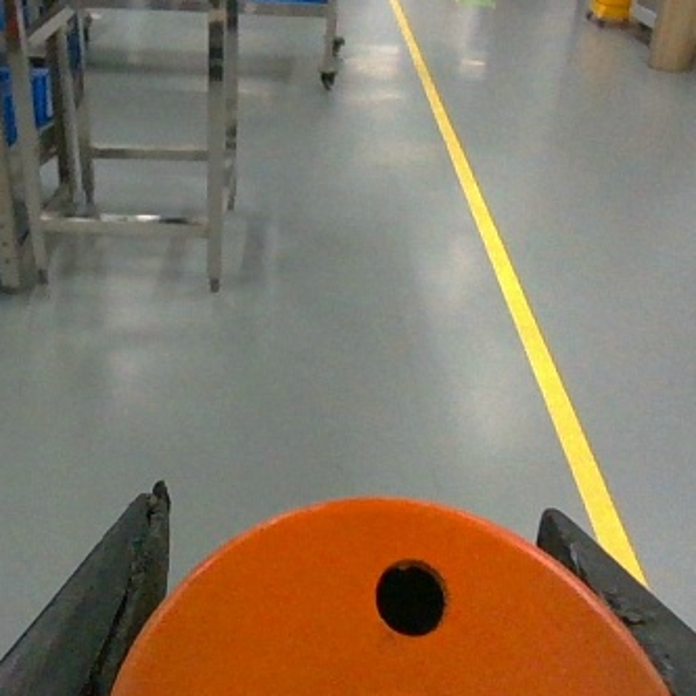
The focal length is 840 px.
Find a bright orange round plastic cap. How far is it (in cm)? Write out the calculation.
Location: (379, 657)
Edge pixels: (128, 659), (646, 659)
Span in the image = 646 - 128 = 518 px
Physical span ≈ 4.0 cm
Distance from the camera = focal length × physical span / span in the image = 840 × 4.0 / 518 = 6.5 cm
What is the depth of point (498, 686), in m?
0.07
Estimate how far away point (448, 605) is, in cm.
6.7
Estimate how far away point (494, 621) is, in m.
0.07
